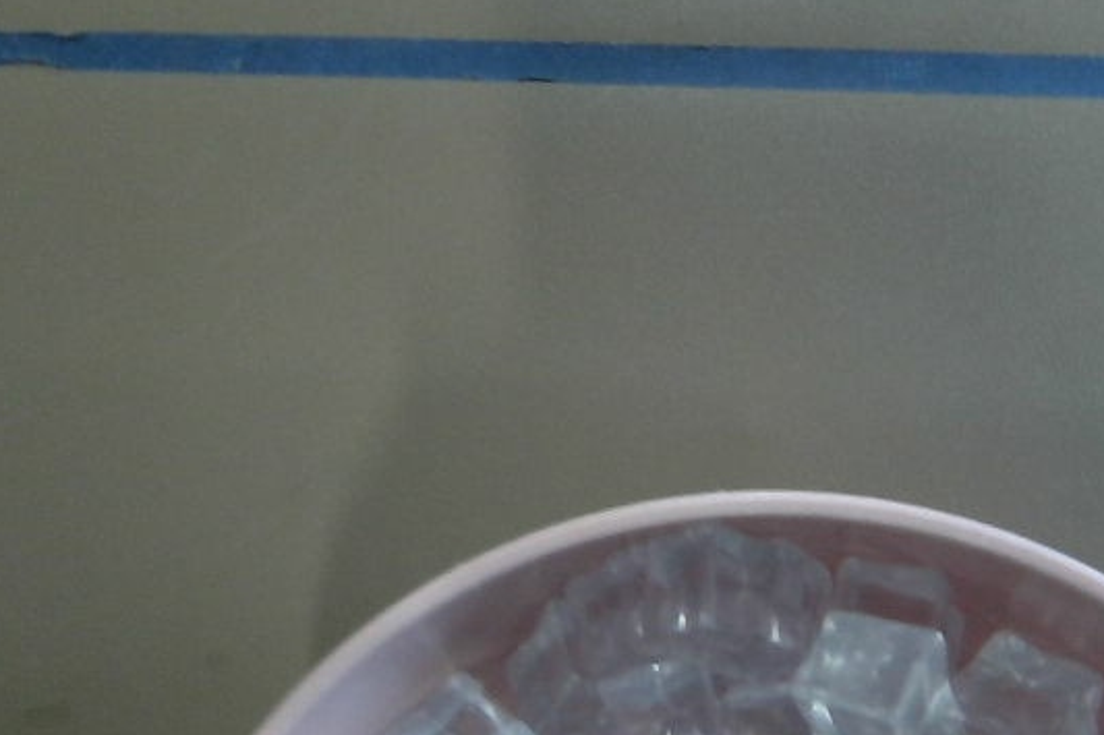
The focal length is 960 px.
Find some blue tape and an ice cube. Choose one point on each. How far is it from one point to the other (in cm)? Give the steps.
Blue tape: pixel (924, 73), depth ~ 23.5 cm
Ice cube: pixel (873, 684), depth ~ 16.9 cm
Difference in the image plane ~ 13.4 cm
Depth difference = 23.5 - 16.9 = 6.6 cm
Distance = sqrt(difference in the image plane**2 + depth difference**2) = sqrt(13.4**2 + 6.6**2) = 14.9 cm
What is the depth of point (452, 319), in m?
0.24
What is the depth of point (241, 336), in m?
0.25
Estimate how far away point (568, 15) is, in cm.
24.0
